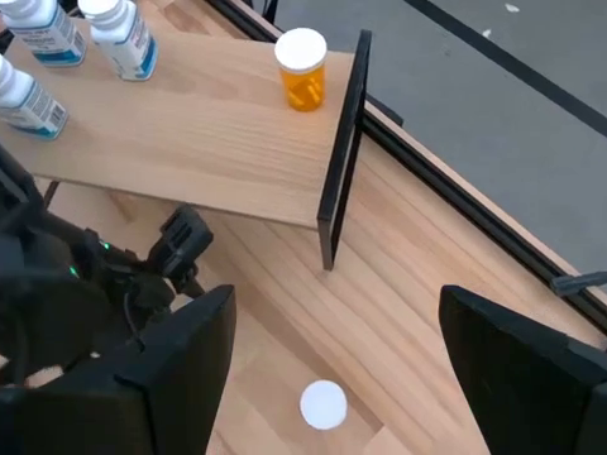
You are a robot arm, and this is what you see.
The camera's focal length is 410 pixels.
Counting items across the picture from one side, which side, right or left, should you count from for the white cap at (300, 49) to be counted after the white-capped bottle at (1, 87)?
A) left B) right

A)

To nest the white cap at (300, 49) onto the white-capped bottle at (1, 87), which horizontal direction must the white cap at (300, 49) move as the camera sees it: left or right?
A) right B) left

B)

